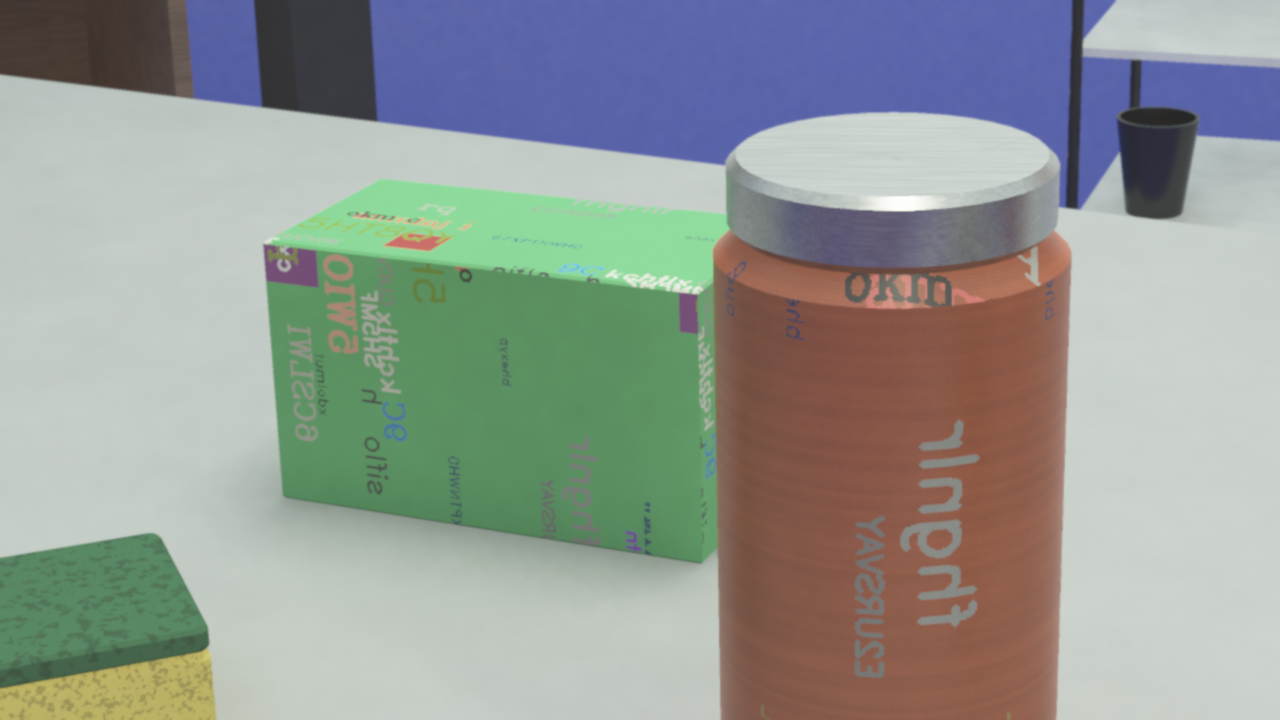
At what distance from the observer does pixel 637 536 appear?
701mm

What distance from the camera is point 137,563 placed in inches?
24.70

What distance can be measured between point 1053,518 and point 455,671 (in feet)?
0.596

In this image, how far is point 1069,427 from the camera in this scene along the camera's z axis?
0.781 metres

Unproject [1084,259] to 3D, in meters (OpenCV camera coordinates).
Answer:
(0.158, -0.036, 0.932)

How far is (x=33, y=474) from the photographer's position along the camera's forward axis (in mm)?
767

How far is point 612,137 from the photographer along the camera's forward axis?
386.2 centimetres

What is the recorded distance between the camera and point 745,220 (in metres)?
0.500

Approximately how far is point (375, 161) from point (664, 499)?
0.419 meters

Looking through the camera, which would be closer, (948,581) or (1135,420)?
(948,581)

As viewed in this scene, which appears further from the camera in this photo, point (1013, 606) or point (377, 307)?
point (377, 307)

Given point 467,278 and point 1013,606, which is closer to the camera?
point 1013,606

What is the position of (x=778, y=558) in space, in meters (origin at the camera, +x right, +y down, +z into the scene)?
(0.027, 0.039, 0.511)

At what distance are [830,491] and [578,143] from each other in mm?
3356

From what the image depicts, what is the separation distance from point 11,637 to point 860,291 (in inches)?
8.81

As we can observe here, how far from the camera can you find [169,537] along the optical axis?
721mm

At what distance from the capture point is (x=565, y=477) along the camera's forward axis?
0.704m
